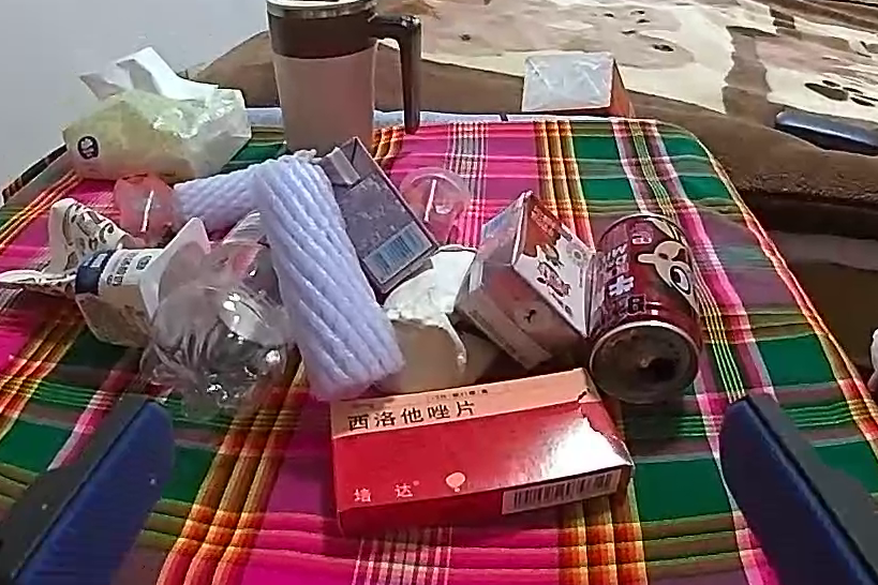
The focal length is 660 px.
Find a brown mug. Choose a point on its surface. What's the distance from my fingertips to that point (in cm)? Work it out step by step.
Where the fingertips would meet: pixel (442, 386), depth: about 13.1 cm
Brown mug: pixel (325, 25), depth: about 45.6 cm
Ahead = object depth - fingertip depth = 45.6 - 13.1 = 32.5 cm
Right of the fingertips: about -8.4 cm
Down from the fingertips: about -17.0 cm
Distance = sqrt(ahead^2 + right^2 + down^2) = sqrt(32.5^2 + (-8.4)^2 + (-17.0)^2) = 37.6 cm
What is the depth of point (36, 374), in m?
0.287
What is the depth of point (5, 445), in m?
0.244
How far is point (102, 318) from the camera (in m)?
0.294
